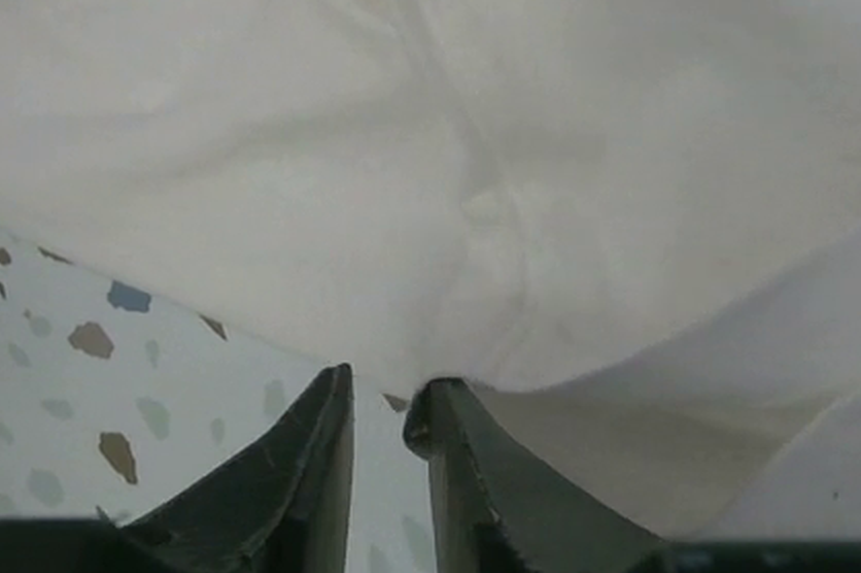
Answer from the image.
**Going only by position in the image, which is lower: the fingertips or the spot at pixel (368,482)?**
the spot at pixel (368,482)

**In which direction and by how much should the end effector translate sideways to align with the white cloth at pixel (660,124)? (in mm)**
right: 50 millimeters

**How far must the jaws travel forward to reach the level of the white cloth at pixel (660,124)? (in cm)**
about 3.6 centimeters

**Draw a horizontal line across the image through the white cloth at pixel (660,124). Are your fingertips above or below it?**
below

